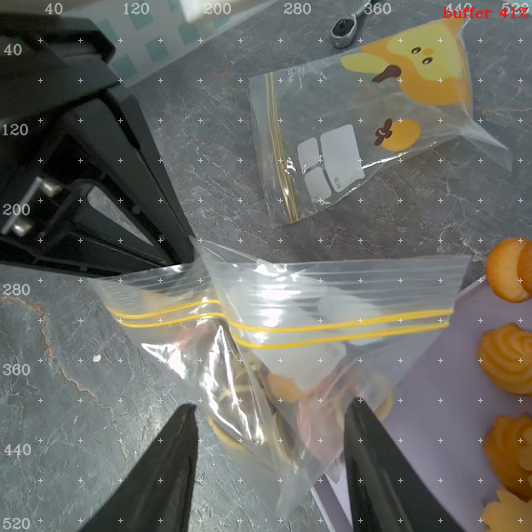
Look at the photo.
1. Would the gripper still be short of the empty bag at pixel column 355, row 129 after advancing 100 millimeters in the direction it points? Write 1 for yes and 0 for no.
1
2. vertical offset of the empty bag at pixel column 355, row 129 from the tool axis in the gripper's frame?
up: 65 millimeters
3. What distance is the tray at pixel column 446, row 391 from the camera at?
200 millimeters
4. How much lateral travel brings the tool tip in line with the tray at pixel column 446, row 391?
right: 120 millimeters
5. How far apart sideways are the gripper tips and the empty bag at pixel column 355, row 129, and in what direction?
right: 75 millimeters
